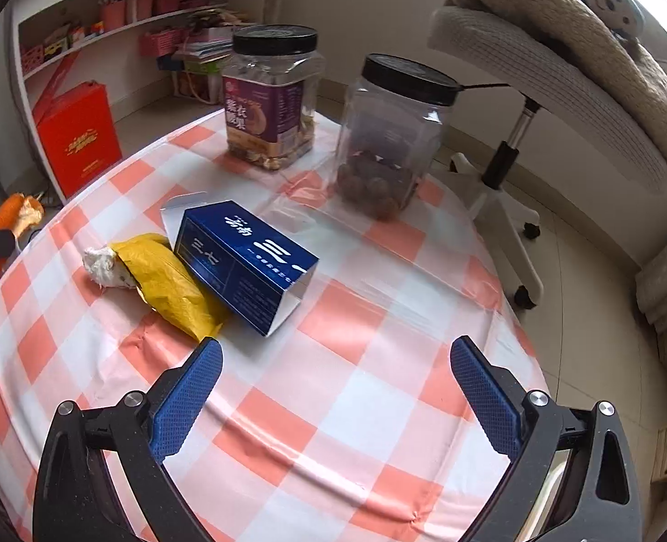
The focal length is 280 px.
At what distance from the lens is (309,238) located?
0.268 meters

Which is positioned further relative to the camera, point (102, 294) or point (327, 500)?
point (102, 294)

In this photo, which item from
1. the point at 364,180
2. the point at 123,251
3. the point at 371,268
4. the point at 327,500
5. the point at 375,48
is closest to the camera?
the point at 327,500

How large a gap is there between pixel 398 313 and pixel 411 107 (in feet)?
0.586

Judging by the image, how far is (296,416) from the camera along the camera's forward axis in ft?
0.590

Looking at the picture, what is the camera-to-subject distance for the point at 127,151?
73.5 cm

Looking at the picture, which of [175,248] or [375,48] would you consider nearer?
[175,248]

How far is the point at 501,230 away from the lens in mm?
577

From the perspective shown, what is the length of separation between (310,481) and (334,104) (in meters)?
1.259

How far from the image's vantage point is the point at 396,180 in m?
0.271

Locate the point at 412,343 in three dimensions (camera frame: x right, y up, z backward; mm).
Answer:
(66, -61, -225)

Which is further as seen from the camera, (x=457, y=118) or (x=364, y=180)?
(x=457, y=118)

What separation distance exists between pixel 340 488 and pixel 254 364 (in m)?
0.112

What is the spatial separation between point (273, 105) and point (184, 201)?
13.2 centimetres

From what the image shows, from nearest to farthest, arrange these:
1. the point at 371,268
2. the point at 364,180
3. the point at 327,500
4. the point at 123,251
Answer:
the point at 327,500, the point at 123,251, the point at 371,268, the point at 364,180

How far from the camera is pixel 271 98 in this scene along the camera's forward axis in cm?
24.0

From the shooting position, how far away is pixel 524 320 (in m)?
0.575

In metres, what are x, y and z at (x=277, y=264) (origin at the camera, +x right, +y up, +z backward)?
(-0.039, 0.004, -0.196)

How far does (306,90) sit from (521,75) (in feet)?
0.808

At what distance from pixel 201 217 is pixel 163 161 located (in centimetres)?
20.7

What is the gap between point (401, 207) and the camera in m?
0.300

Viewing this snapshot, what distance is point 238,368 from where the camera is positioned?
0.193 meters

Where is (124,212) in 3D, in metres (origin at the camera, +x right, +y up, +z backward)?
(-0.244, 0.066, -0.257)
